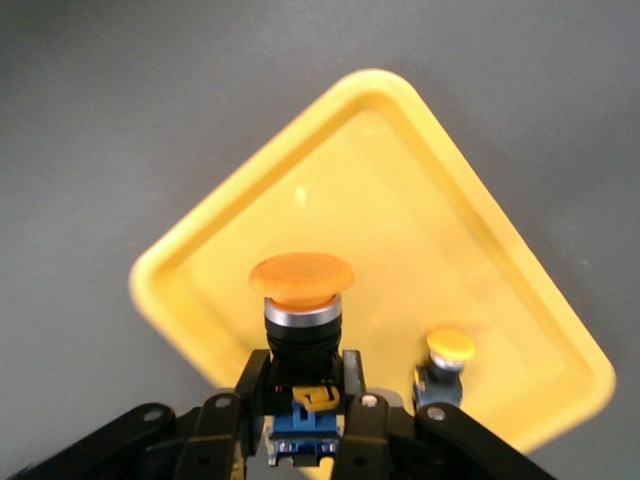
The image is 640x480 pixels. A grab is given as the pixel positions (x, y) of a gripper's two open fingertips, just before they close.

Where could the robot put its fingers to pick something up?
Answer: [[402, 357], [468, 367]]

